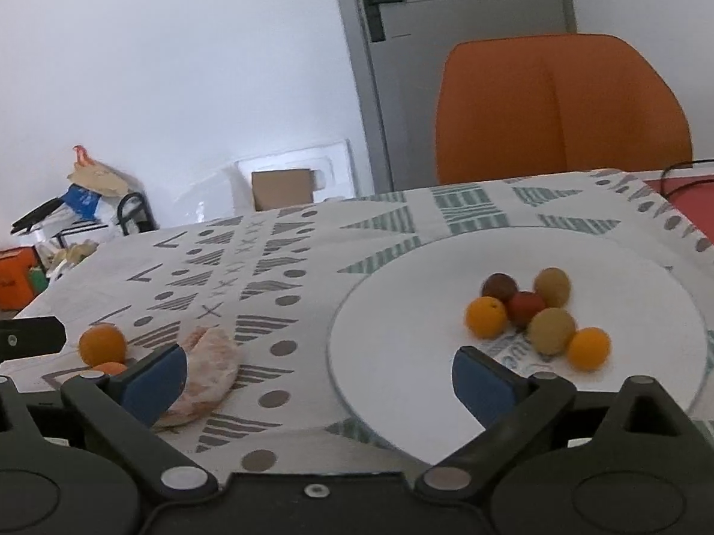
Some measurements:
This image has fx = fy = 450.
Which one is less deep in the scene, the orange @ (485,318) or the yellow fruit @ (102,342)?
orange

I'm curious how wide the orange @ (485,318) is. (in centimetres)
2.5

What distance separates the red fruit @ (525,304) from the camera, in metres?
0.240

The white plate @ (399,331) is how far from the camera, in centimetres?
25.6

